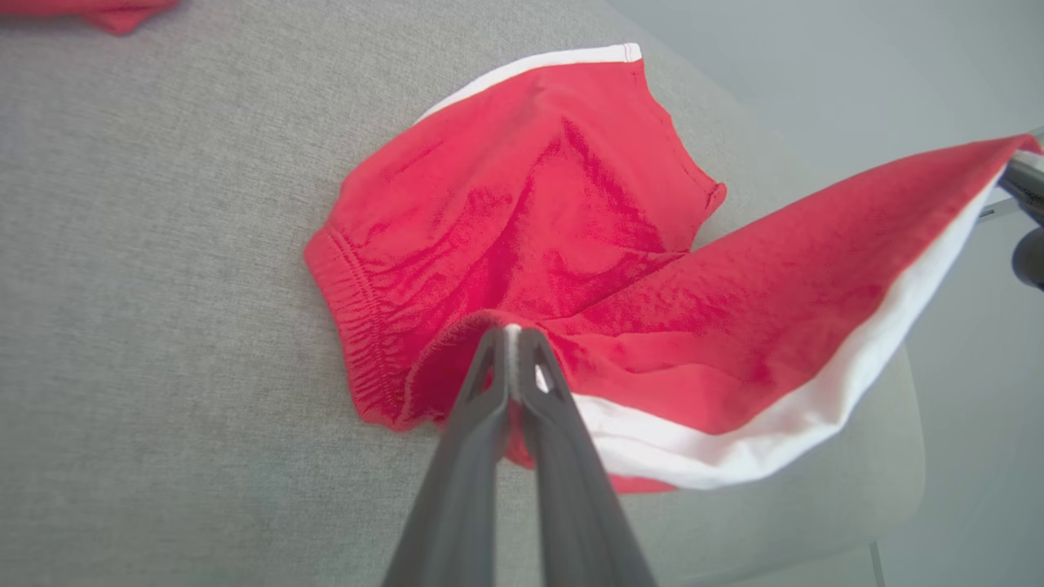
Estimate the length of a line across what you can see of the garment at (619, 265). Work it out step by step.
Real size ≈ 21.5 cm
Edge pixels: (339, 200), (906, 332)
Size in the image = √((906 - 339)² + (332 - 200)²) = 582 px
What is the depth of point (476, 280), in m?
0.19
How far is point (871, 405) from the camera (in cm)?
42.5
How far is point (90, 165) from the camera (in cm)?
13.2
